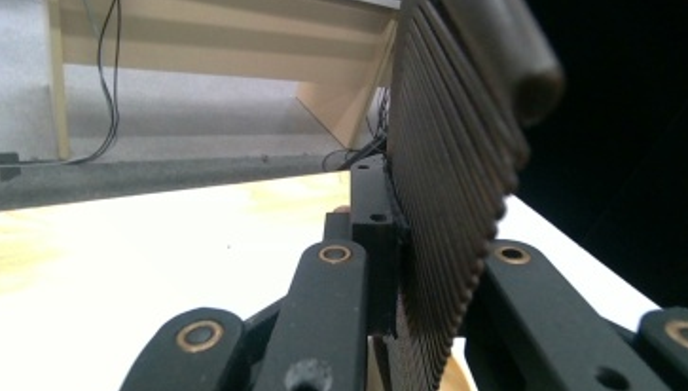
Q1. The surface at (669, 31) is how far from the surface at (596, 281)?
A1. 814 mm

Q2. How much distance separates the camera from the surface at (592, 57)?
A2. 1036 mm

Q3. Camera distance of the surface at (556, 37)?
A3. 1094 mm

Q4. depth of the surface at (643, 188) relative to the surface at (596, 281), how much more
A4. 548 mm

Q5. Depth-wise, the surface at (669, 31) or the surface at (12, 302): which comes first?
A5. The surface at (12, 302)

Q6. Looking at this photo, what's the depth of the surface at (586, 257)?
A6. 477 mm

